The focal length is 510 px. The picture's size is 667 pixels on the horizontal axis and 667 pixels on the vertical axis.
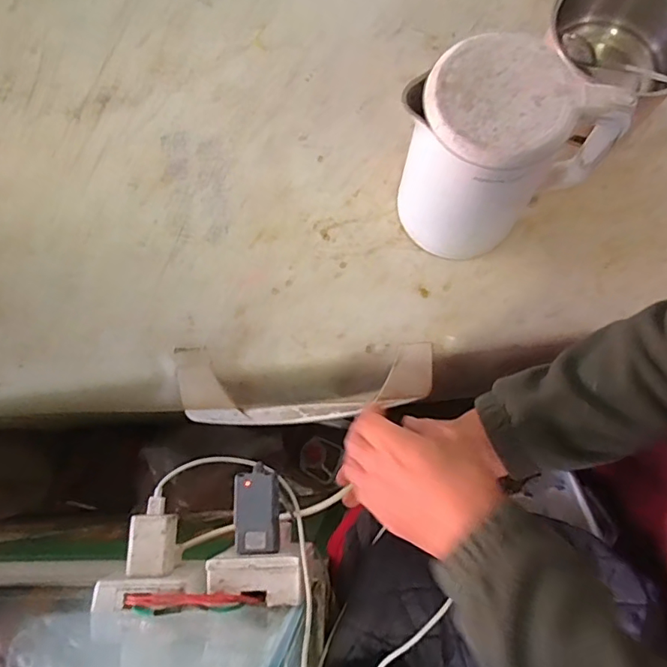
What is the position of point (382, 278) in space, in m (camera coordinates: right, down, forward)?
(0.062, -0.070, 0.636)

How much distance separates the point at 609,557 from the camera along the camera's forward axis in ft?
1.706

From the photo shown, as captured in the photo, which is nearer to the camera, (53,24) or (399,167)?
(399,167)

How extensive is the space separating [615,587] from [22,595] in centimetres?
60.7

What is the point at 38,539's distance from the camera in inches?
30.73

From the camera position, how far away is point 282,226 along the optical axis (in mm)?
655

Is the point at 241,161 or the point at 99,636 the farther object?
the point at 241,161

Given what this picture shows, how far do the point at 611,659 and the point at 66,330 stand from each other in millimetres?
624

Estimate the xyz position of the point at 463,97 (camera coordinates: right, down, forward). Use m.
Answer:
(0.113, -0.205, 0.433)

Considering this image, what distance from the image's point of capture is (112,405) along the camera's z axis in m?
0.643

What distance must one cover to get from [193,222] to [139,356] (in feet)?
0.598

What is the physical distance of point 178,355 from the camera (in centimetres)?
62.5

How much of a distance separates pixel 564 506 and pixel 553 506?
1.6 cm

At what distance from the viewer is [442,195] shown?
0.499m

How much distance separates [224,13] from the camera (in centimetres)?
71.9

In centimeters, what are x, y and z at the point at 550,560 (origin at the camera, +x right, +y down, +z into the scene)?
(13.4, 13.9, 31.8)

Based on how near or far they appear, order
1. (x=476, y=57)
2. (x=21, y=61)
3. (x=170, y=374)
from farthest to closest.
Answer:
(x=21, y=61) > (x=170, y=374) > (x=476, y=57)

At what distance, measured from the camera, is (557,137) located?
423 millimetres

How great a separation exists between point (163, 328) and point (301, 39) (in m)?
0.444

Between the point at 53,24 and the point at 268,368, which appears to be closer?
the point at 268,368

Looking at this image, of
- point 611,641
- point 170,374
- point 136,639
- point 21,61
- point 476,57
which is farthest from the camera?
point 21,61

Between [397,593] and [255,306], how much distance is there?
1.167ft

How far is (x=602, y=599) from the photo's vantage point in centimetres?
30.7
